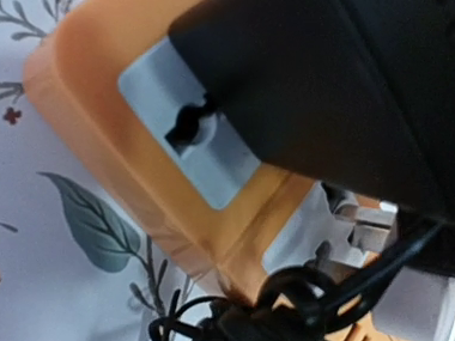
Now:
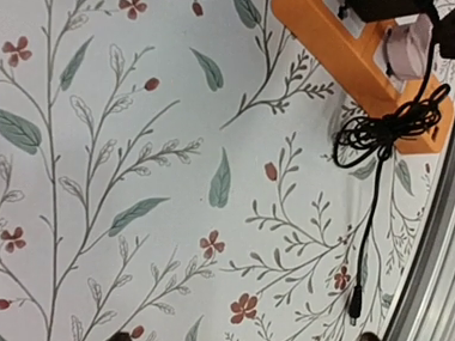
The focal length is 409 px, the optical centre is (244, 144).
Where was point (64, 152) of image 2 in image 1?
out of view
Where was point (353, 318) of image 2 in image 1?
out of view
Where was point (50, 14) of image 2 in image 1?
out of view
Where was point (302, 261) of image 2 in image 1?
out of view
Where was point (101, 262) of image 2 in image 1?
out of view
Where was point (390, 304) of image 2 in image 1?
out of view
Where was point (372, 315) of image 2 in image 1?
out of view
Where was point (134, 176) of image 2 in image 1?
out of view
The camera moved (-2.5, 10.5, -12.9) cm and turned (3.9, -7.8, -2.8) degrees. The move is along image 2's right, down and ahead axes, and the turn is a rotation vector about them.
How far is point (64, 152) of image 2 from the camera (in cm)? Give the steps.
Match in image 1: out of view, so can't triangulate
Depth ≈ 17.8 cm
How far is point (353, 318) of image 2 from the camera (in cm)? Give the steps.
Match in image 1: out of view, so can't triangulate
Depth ≈ 27.0 cm
